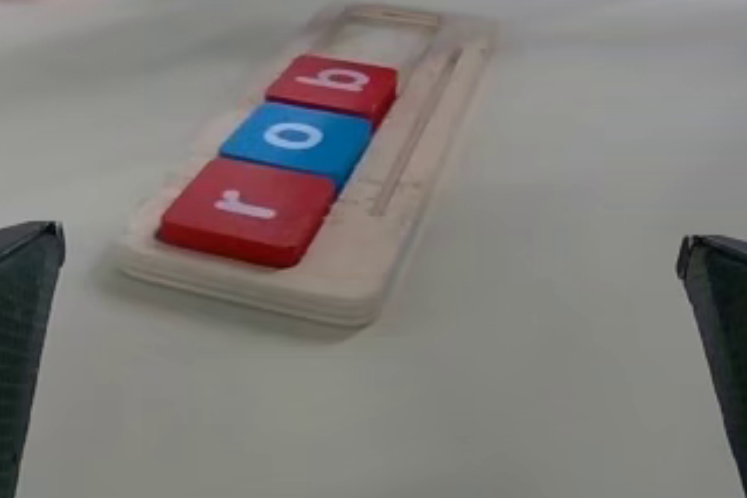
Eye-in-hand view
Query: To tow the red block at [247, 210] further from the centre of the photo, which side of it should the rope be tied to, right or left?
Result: left
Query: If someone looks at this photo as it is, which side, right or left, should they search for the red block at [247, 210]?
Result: left
